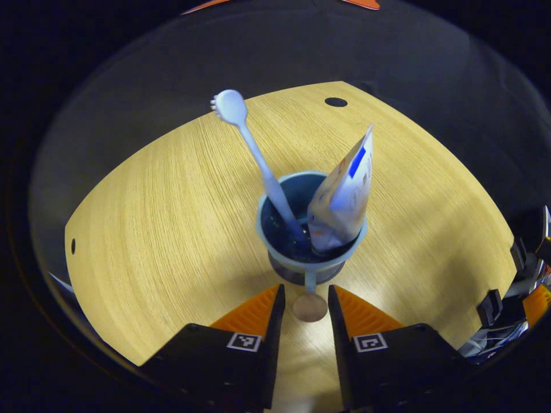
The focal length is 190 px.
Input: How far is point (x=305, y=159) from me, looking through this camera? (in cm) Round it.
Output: 28
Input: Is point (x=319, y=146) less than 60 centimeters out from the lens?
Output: yes
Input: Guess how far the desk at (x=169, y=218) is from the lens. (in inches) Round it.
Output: 10
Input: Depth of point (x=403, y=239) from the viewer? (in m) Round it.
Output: 0.21
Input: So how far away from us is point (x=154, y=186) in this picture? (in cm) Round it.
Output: 30
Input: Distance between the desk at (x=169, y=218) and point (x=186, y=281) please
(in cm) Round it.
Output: 12
